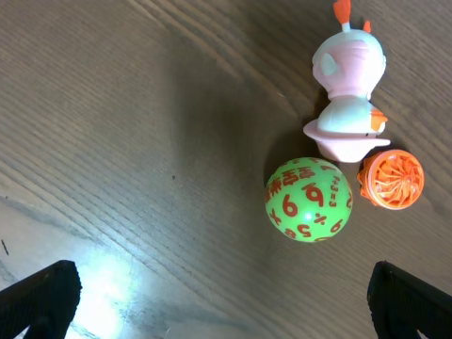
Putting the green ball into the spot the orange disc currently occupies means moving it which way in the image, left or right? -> Right.
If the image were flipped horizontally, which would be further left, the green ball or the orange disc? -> The orange disc.
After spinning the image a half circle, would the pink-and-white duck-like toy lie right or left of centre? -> Left.
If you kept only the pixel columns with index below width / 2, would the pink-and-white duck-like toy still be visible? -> No.
